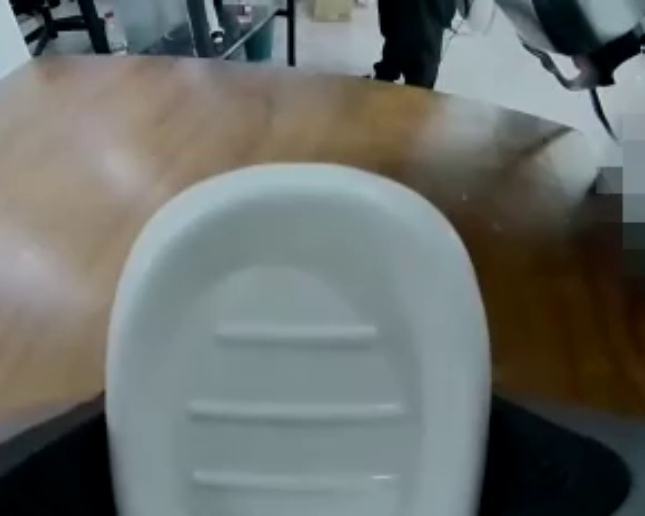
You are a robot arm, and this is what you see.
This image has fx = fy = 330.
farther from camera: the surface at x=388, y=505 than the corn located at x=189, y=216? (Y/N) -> I don't see the corn anywhere in the frame.
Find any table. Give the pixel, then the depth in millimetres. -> x=27, y=223, 156 millimeters
